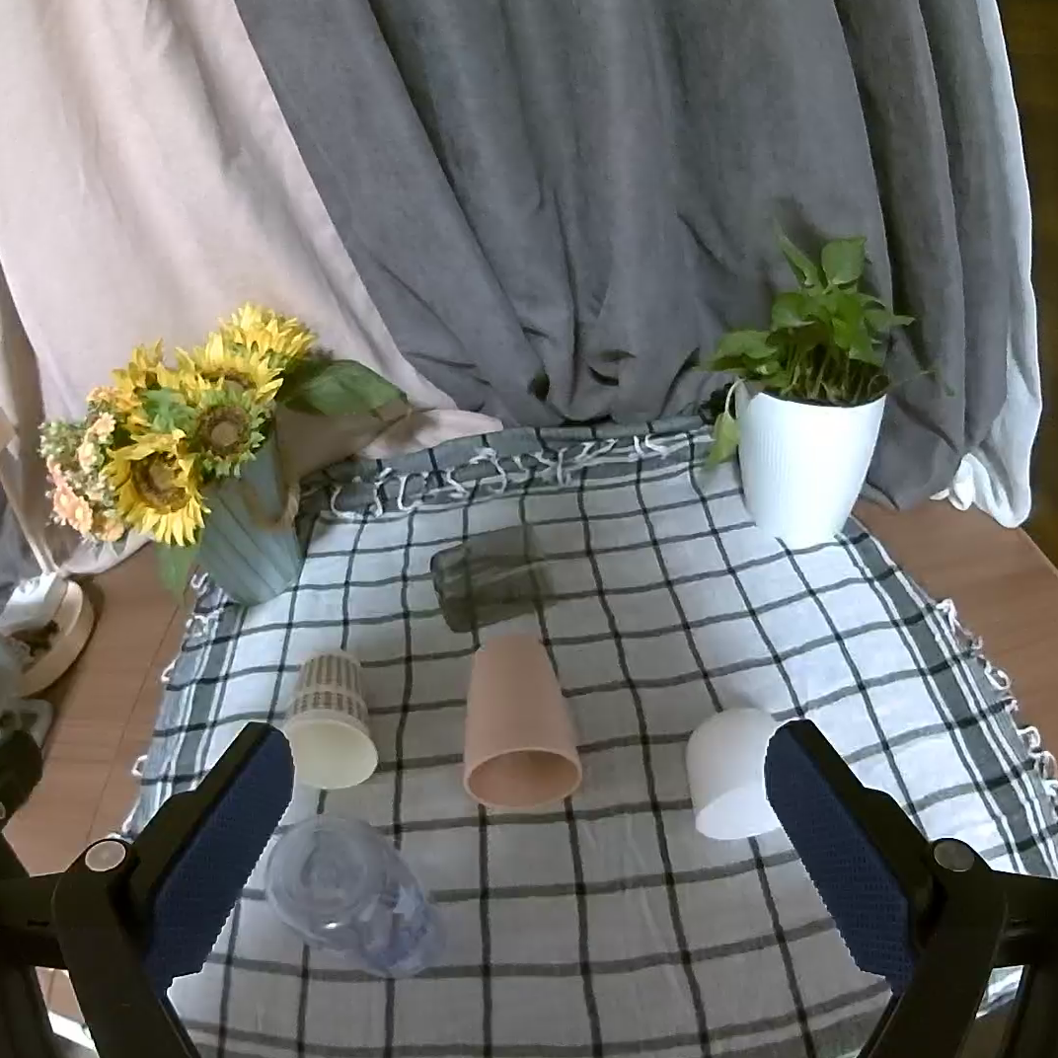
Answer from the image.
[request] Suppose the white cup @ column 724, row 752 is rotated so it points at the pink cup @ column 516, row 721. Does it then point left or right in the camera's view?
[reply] left
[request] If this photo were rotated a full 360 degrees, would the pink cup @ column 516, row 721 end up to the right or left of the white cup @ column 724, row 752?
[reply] left
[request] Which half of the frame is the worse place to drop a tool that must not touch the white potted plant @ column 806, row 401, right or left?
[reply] right
